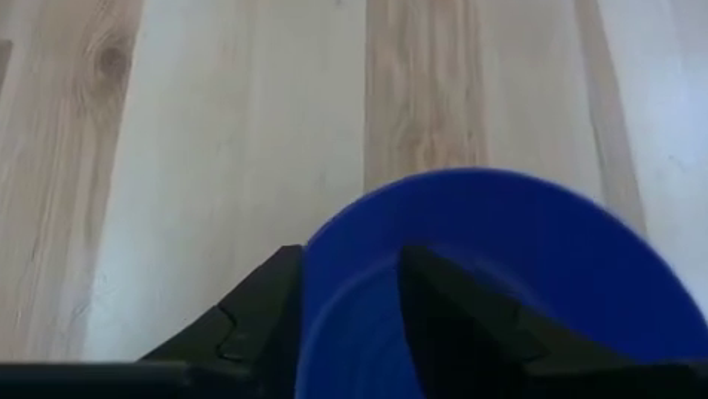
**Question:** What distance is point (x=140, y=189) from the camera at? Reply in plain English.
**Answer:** Point (x=140, y=189) has a depth from the camera of 16.9 centimeters.

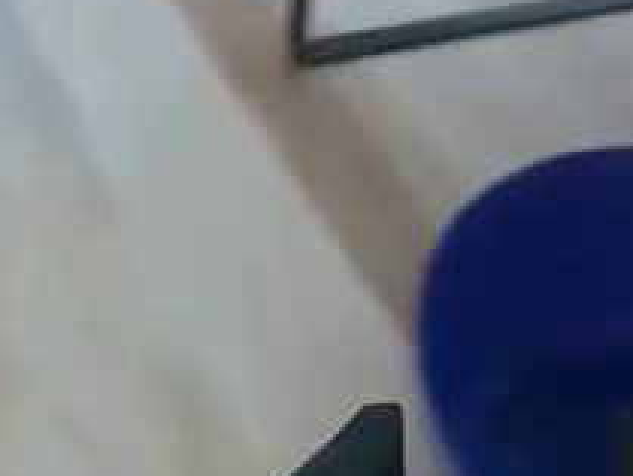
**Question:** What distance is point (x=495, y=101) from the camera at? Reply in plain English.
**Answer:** Point (x=495, y=101) has a depth from the camera of 28.9 centimeters.

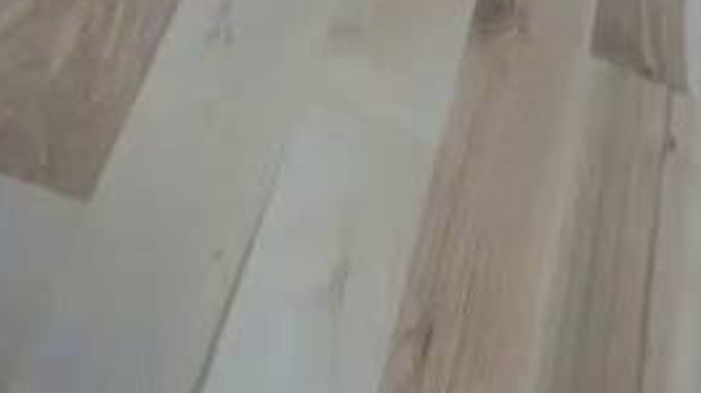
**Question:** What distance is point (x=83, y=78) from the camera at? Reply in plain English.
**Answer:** Point (x=83, y=78) has a depth from the camera of 24.4 centimeters.

